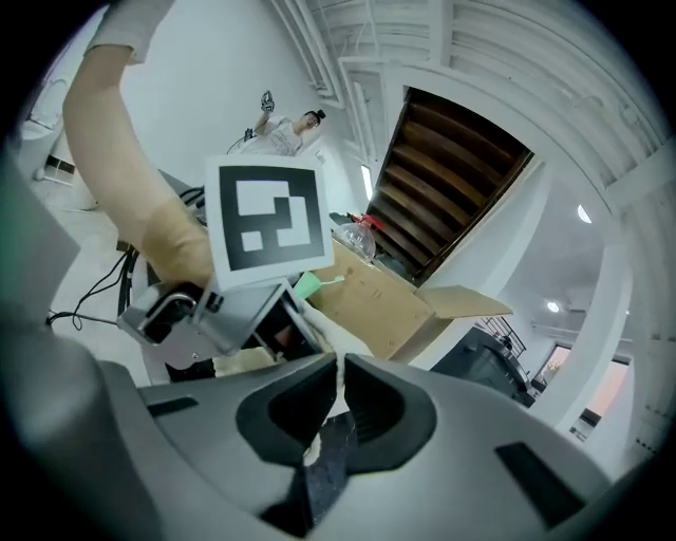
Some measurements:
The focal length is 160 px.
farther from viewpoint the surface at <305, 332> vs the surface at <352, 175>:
The surface at <352, 175>.
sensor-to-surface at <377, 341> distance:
1.7 feet.
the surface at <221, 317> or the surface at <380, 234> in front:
The surface at <221, 317>.
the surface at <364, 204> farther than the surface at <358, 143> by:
6.6 feet.
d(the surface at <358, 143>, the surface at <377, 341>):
9.8 feet.
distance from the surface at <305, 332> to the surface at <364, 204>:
15.3 feet.
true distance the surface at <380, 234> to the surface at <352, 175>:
6.1 feet.
